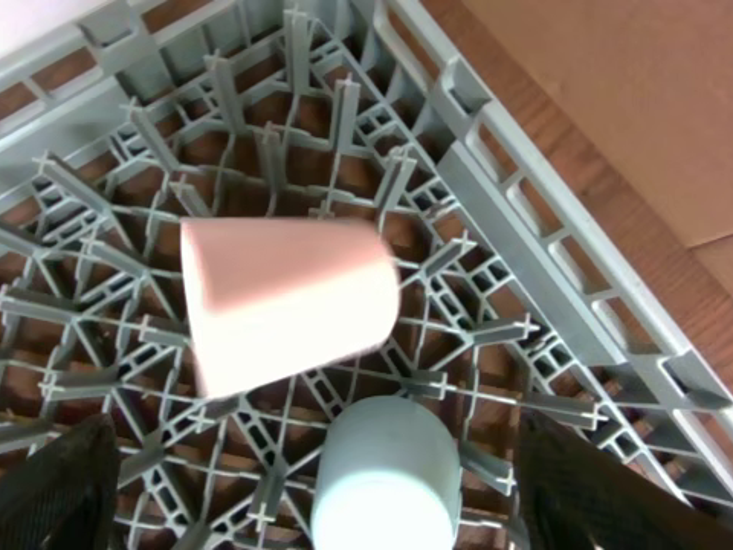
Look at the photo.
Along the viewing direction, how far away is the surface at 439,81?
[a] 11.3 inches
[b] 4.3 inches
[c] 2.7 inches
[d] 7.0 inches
a
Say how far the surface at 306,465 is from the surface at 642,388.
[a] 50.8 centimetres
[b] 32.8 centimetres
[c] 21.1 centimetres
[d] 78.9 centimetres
c
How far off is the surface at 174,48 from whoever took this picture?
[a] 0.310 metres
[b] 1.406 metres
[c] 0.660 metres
a
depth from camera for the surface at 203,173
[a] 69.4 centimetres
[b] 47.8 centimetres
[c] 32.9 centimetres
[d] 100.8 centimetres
c
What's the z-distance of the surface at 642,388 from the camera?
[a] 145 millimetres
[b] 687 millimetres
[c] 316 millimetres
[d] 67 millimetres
c
